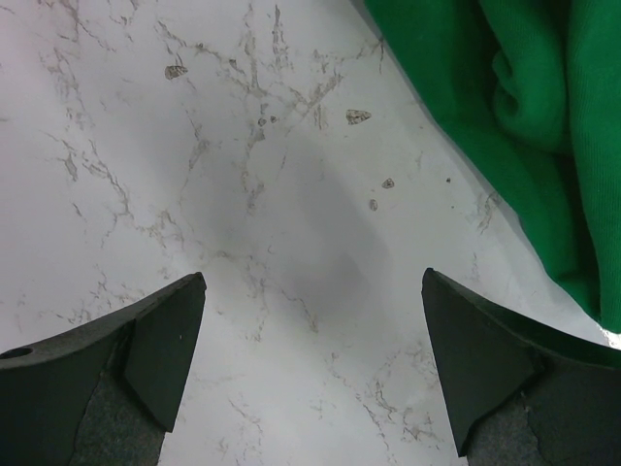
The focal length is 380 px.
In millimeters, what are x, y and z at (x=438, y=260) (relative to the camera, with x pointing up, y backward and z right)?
(-13, -185, 59)

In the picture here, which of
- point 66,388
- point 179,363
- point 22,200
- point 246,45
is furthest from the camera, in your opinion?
point 22,200

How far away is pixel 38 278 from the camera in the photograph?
206 mm

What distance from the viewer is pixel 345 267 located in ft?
0.622

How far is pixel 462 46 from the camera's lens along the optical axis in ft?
0.478

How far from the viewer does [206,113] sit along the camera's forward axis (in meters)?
0.176

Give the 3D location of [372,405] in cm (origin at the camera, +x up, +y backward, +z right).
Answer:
(-9.4, -20.9, 3.1)

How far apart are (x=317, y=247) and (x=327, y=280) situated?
0.059 feet

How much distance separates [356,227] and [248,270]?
0.059m

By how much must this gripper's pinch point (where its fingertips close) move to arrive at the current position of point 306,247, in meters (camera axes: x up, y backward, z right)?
(0.012, -0.040, -0.003)

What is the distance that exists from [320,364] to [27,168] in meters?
0.182

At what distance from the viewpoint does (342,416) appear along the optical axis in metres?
0.213

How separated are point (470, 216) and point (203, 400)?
0.581 feet

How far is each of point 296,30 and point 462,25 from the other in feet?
0.223

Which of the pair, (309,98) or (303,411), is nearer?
(309,98)

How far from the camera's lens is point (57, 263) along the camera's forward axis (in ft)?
0.665

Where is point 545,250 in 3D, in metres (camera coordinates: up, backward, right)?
(-0.008, -0.172, 0.105)

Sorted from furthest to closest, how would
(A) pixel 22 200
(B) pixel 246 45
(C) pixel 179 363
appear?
(A) pixel 22 200
(B) pixel 246 45
(C) pixel 179 363

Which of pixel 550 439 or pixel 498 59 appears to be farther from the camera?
pixel 498 59

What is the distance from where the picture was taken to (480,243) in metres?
0.181

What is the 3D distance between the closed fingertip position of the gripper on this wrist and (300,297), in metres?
0.049

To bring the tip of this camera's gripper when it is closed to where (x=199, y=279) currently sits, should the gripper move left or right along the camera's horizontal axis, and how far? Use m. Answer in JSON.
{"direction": "left", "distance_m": 0.043}

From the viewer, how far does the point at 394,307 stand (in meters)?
0.193

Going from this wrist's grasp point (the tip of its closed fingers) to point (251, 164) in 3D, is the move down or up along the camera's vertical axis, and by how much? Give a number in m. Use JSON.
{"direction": "up", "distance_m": 0.052}

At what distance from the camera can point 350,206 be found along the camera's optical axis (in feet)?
0.596

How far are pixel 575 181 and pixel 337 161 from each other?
101 mm

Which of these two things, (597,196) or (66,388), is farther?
(597,196)
